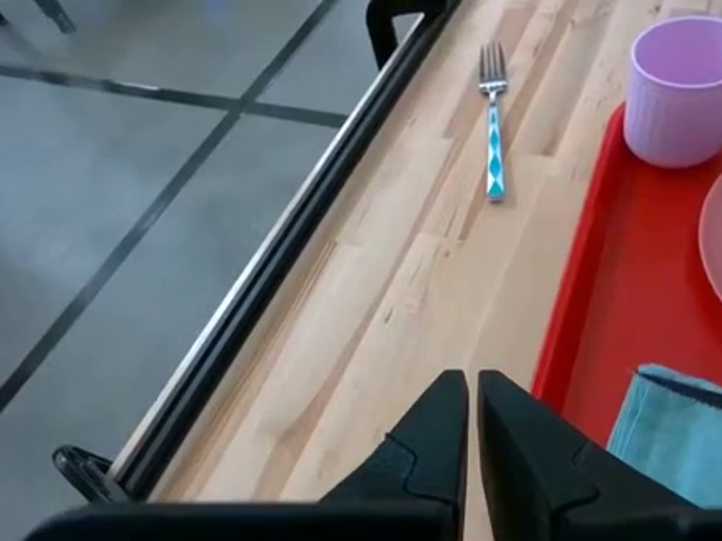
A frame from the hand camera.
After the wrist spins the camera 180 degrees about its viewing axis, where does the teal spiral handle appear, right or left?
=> left
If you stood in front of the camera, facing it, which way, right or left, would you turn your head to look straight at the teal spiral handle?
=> left
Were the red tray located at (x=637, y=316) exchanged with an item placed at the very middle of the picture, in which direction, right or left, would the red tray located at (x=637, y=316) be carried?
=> left
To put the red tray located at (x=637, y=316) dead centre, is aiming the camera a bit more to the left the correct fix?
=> no
